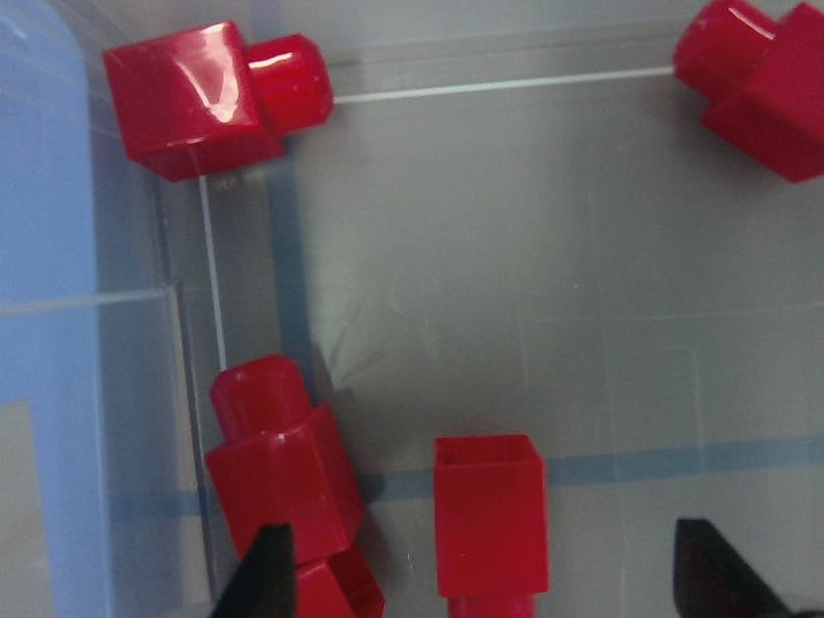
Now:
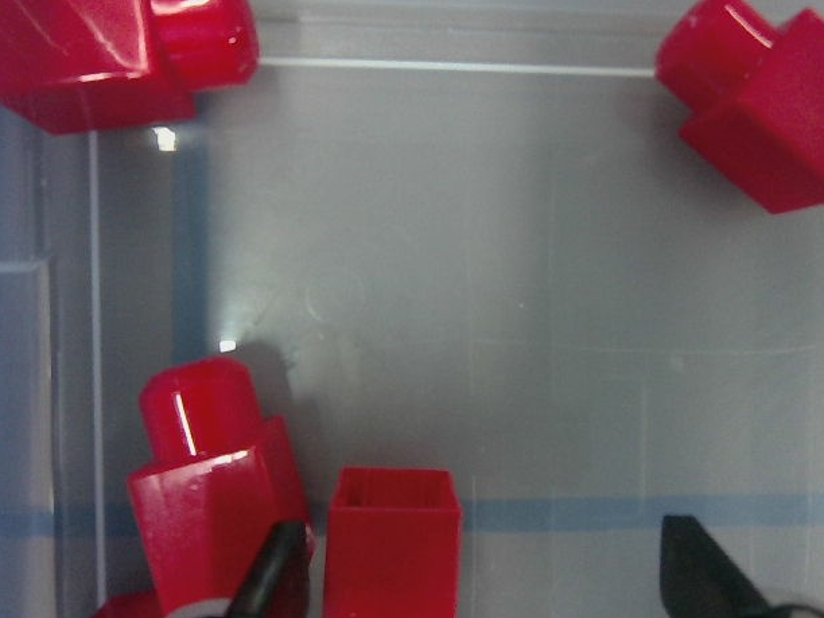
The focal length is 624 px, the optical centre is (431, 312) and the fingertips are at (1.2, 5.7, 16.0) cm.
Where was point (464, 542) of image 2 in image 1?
[546, 490]
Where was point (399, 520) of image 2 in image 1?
[491, 472]
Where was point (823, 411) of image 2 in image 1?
out of view
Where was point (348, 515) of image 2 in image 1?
[448, 471]
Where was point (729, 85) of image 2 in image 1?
[739, 76]
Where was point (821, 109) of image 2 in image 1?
out of view
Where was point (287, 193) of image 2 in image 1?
[365, 209]
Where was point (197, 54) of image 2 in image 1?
[286, 103]
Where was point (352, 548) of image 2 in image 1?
[454, 498]
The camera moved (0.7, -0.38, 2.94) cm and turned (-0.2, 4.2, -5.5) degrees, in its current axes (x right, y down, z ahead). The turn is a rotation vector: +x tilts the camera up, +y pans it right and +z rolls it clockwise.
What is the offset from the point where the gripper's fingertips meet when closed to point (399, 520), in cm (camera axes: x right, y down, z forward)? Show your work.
Same point in image 1: (491, 472)
Lens distortion: small
Without the rotation = (491, 472) rotated by (0.2, -4.2, 5.5) degrees = (430, 472)
Shift in y = 472 − 520 = -48 px
Pixels from centre = 472 − 312 = 160 px
Depth = (focal length × move down − pixels from centre × move ahead) ÷ shift = (624 × (-0.38) − 160 × 2.94) ÷ (-48) = (-237.12 − 470.4) ÷ (-48) = -707.52 ÷ (-48) = 14.7 cm
Right of the camera = (x − centre x) × depth ÷ focal length = (399 − 431) × 14.7 ÷ 624 = -0.8 cm
Down from the camera = (y − centre y) × depth ÷ focal length = (520 − 312) × 14.7 ÷ 624 = 4.9 cm
Offset = (right, down, depth) − fingertips = (-0.8, 4.9, 14.7) − (1.2, 5.7, 16.0) = (-2.0, -0.8, -1.3) cm
Would the fingertips close on that exact spot? maybe
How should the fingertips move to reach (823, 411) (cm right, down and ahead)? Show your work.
Same point in image 1: out of view, so can't triangulate
Depth by eye ≈ 19.3 cm
Right of the camera = (x − centre x) × depth ÷ focal length = (823 − 431) × 19.3 ÷ 624 = 12.1 cm
Down from the camera = (y − centre y) × depth ÷ focal length = (411 − 312) × 19.3 ÷ 624 = 3.1 cm
Offset = (right, down, depth) − fingertips = (12.1, 3.1, 19.3) − (1.2, 5.7, 16.0) = (10.9, -2.6, 3.3) cm
Would the fingertips close on that exact spot? no
